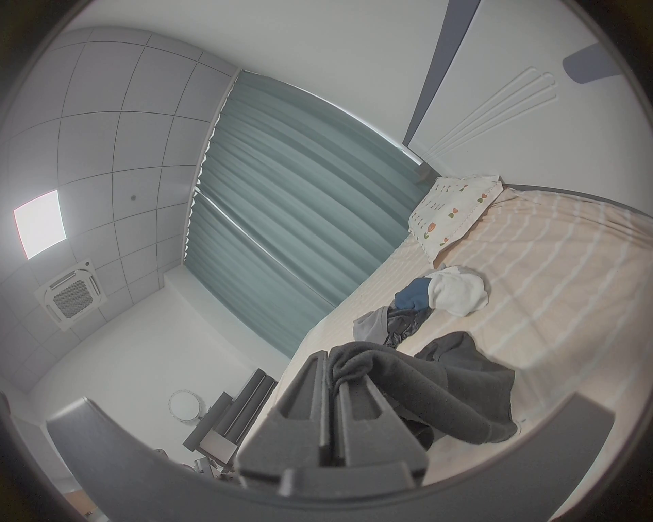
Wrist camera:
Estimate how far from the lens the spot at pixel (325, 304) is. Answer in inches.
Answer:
~83.3 in
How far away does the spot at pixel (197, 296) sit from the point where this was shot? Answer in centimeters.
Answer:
~266.4 cm
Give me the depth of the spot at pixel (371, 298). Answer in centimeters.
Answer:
~105.7 cm
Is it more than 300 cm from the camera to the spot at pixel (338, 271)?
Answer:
nope
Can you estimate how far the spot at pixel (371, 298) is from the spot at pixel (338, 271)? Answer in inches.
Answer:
~33.5 in
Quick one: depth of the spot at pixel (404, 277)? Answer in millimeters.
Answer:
~838 mm
